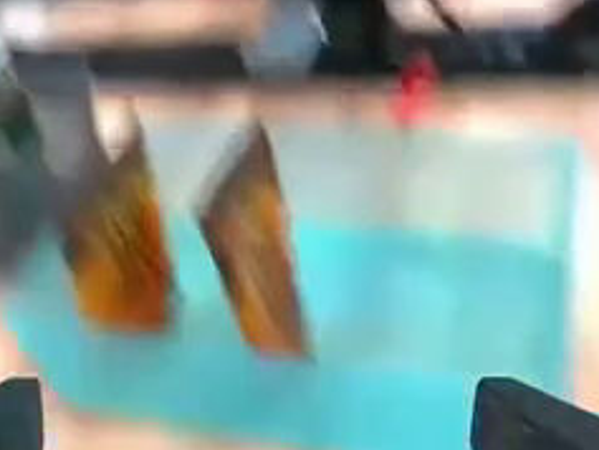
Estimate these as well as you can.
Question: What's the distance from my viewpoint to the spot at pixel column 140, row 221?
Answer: Approximately 40.8 cm.

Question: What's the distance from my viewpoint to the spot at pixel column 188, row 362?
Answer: Approximately 35.3 cm.

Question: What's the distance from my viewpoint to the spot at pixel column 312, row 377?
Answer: Approximately 33.6 cm.

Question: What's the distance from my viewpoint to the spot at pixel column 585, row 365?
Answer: Approximately 41.0 cm.

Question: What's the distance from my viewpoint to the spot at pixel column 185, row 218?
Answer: Approximately 53.3 cm.

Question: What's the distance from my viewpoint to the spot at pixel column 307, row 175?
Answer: Approximately 50.1 cm.

